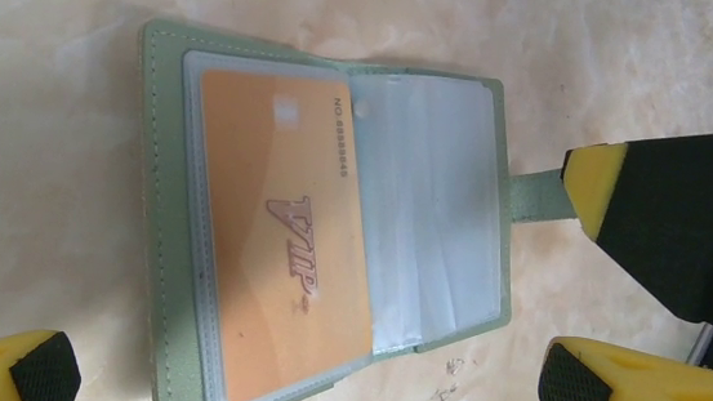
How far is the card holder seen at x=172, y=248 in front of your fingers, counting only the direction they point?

It's 31 millimetres.

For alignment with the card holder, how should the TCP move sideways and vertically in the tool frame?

Jog 32 millimetres left and 3 millimetres up.

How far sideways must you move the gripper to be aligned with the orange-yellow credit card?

Roughly 6 millimetres left.

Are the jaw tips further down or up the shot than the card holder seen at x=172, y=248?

In the shot, the jaw tips appear further down.

